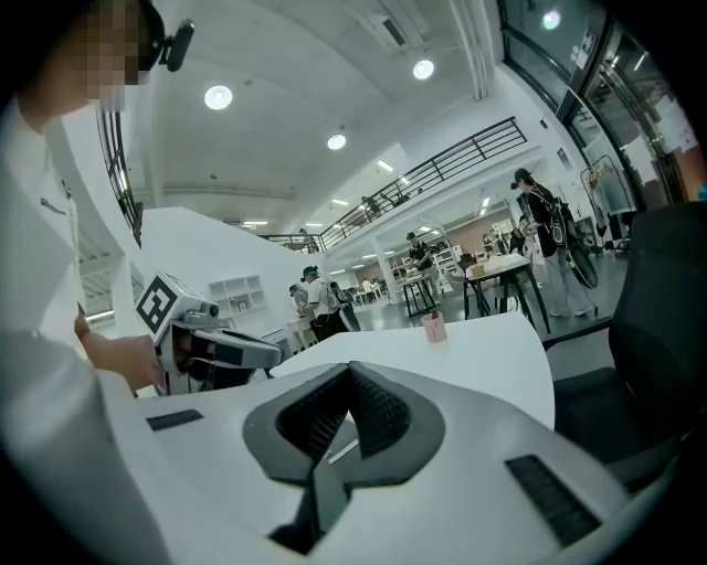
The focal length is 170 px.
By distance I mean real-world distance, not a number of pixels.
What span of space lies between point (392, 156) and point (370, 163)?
37.50 inches

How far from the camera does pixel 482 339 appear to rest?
1.545ft

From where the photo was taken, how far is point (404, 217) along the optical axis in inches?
186.31

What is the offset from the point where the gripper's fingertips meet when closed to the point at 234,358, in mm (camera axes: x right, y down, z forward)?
(-113, 29, 36)

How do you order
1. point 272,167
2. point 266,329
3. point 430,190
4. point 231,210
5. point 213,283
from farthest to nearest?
point 231,210, point 272,167, point 430,190, point 266,329, point 213,283

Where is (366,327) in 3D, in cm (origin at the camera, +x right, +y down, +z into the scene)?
(37.8, 117.7, 394.7)

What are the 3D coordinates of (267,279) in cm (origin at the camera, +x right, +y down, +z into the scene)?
(-179.2, 2.0, 340.2)

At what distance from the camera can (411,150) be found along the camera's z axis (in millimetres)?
4325

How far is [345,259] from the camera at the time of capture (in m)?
6.756

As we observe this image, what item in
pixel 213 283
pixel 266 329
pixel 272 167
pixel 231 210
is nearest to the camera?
pixel 213 283

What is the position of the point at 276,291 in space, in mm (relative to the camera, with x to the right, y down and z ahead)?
(-1618, 287, 3475)

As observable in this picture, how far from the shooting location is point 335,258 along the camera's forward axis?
21.926 feet

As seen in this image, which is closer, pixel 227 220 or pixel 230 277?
pixel 230 277

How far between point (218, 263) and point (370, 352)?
3262 millimetres

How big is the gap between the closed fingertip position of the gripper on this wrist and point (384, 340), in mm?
784

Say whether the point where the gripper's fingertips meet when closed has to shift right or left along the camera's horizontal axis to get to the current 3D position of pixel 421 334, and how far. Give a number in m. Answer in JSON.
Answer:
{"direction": "right", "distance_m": 0.336}

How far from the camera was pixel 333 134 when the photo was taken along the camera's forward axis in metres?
4.237

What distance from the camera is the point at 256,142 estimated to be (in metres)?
3.636

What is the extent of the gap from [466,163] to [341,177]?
4.154m

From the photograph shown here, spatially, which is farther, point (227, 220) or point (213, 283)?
point (227, 220)

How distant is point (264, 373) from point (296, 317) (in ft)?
4.709

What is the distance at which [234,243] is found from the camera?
3000mm

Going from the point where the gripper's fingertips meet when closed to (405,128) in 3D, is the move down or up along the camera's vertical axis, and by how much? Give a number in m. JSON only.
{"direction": "up", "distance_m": 4.650}

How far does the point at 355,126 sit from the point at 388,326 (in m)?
5.842

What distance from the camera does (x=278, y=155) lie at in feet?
14.360

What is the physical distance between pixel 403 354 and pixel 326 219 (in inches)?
323.96

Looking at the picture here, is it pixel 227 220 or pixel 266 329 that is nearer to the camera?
pixel 266 329
